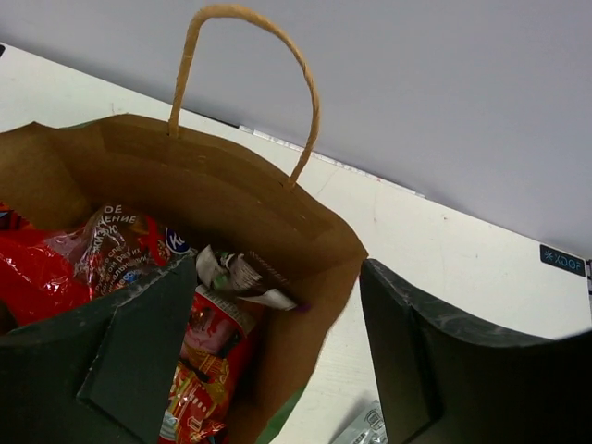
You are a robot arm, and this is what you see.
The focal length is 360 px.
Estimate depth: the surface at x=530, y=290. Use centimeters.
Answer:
60.9 centimeters
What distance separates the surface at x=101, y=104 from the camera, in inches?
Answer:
18.4 inches
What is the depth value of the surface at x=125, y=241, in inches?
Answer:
10.2 inches
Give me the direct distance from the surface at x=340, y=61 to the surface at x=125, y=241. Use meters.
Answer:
0.285 meters
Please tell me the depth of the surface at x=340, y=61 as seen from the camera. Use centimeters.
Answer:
38.6 centimeters
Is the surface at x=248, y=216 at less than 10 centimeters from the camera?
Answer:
No
